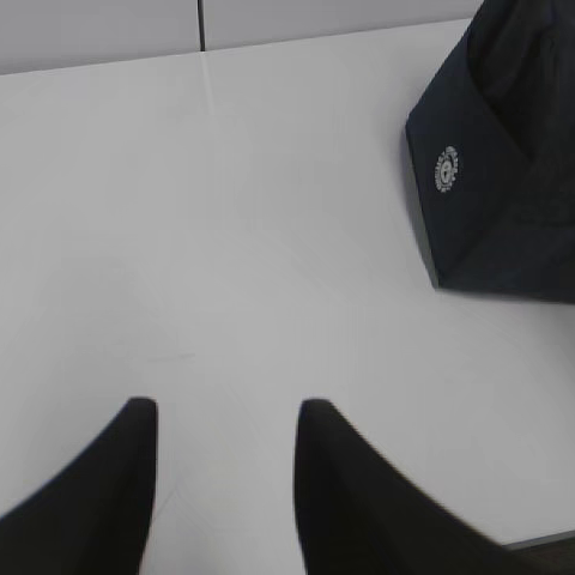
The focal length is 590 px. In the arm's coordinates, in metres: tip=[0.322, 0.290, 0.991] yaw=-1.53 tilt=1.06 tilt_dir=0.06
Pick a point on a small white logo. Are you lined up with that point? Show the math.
Small white logo: at (447, 168)
Spot straight below the gripper: below the picture
Error right in the picture ≈ 0.160 m
Error up in the picture ≈ 0.280 m
Picture right, in the arm's axes = (cos(yaw), sin(yaw)) = (cos(-1.53), sin(-1.53)) = (0.041, -0.999)
Picture up, in the arm's axes = (-sin(yaw), cos(yaw)) = (0.999, 0.041)
Move = error right * picture right + error up * picture up = 0.160 * (0.041, -0.999) + 0.280 * (0.999, 0.041) = (0.286, -0.148) m
New position = tip + move = (0.322, 0.290) + (0.286, -0.148) = (0.608, 0.142) m
Length of the move = sqrt(0.286^2 + (-0.148)^2) = 0.322 m
Lined up (within 0.02 m)? 0.322 >= 0.02, so no
